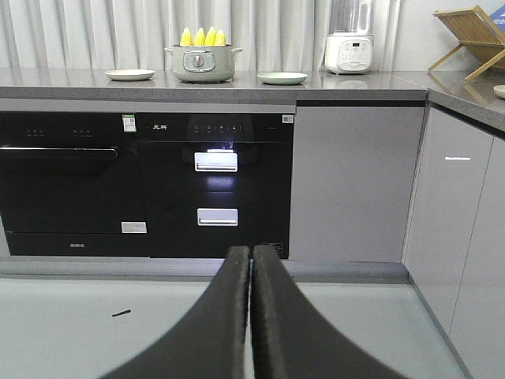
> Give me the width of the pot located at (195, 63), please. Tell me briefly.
Just about 0.4 ft.
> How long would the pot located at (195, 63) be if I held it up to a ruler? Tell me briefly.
Estimated 0.8 ft.
